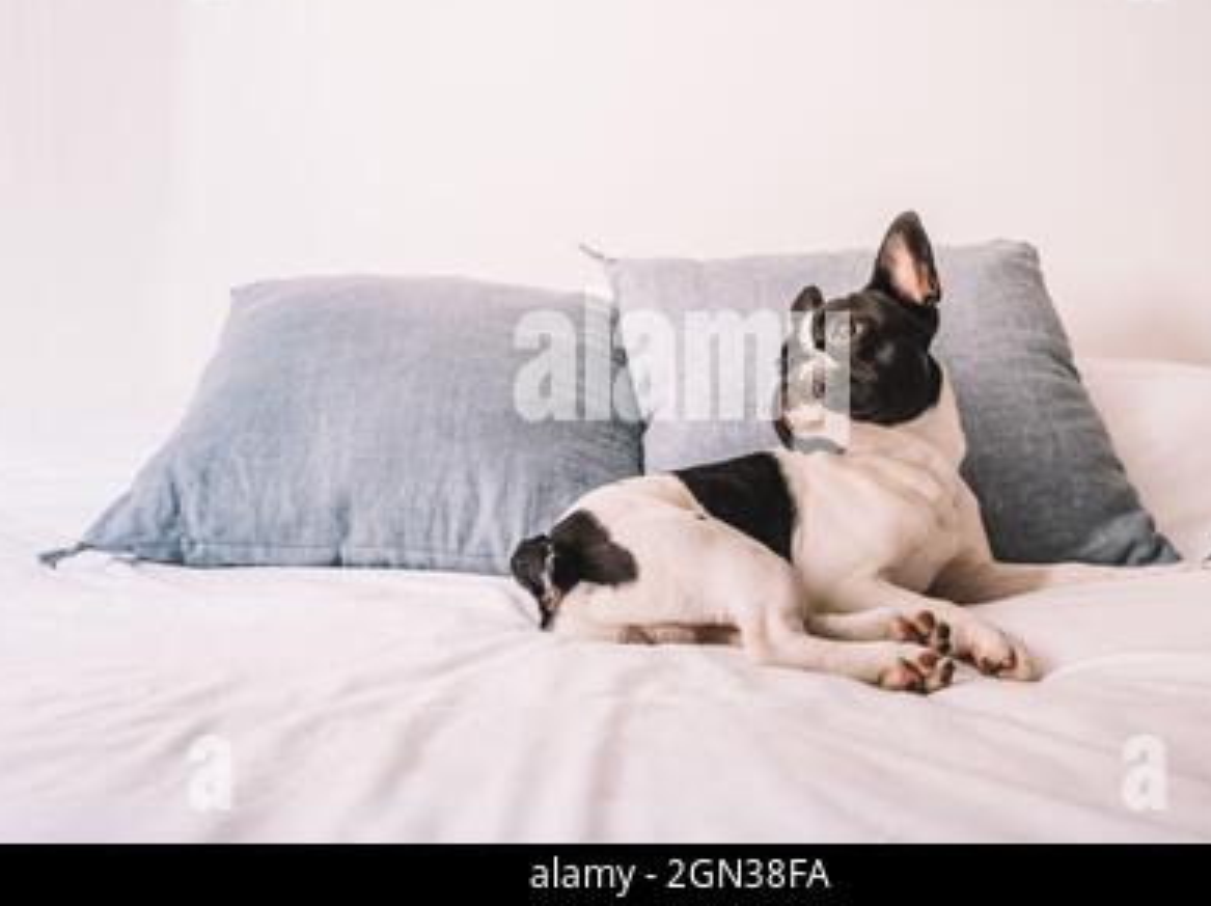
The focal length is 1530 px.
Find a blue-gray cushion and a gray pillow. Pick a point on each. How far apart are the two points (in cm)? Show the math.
Blue-gray cushion: pixel (985, 362), depth ≈ 136.3 cm
Gray pillow: pixel (378, 428), depth ≈ 136.2 cm
Offset across the image ≈ 54.4 cm
Depth offset = 136.3 - 136.2 = 0.1 cm
Total distance = √(offset across the image² + depth offset²) = √(54.4² + 0.1²) = 54.4 cm
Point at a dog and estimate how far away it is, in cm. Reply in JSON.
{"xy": [810, 518], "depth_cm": 116.3}
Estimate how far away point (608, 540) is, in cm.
109.6
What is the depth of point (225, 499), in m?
1.349
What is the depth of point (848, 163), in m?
1.856
